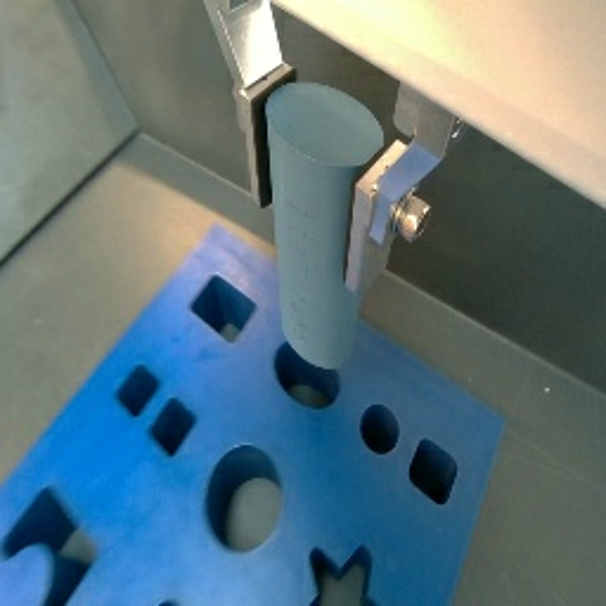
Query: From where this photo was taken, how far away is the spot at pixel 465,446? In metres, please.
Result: Around 0.210 metres.
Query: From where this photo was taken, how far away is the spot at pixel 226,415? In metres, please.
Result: Around 0.226 metres.
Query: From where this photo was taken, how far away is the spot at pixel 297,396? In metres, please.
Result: Around 0.282 metres.
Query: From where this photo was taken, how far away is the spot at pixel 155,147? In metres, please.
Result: Around 0.433 metres.
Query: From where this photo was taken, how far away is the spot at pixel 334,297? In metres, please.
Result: Around 0.151 metres.
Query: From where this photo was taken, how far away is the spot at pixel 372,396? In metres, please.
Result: Around 0.226 metres.
